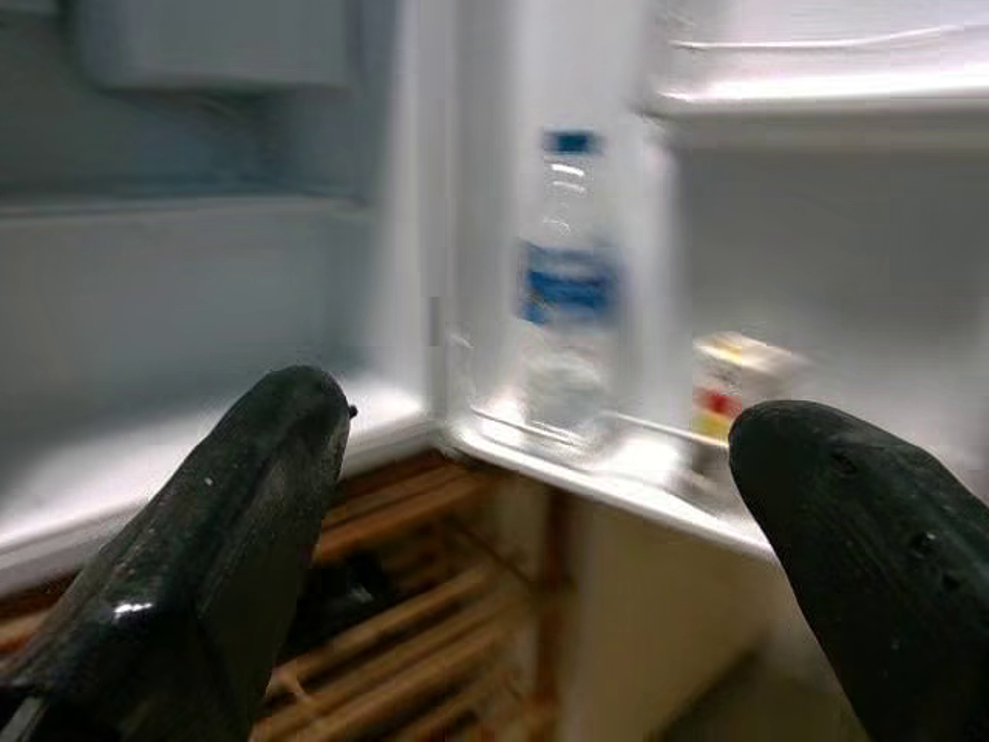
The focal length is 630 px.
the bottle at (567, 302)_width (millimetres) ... 62
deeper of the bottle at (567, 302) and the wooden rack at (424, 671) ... wooden rack
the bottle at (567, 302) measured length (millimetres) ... 202
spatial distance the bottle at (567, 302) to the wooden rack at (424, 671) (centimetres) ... 40.7
